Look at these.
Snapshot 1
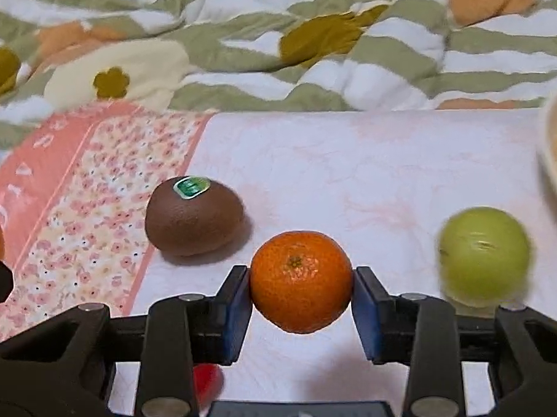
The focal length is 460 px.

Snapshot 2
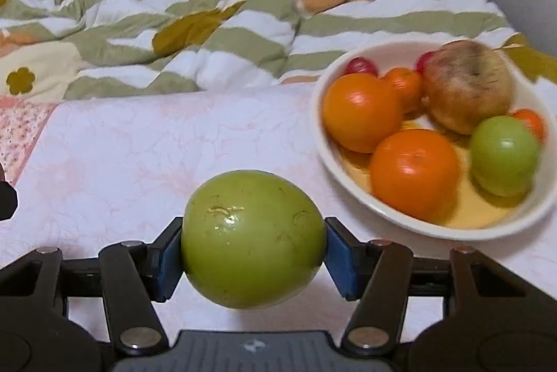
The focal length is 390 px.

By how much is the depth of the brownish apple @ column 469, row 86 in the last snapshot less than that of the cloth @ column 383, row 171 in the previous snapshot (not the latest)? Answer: 8.0 centimetres
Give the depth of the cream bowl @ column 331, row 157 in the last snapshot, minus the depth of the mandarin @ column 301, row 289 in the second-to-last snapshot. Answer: 11.6 centimetres
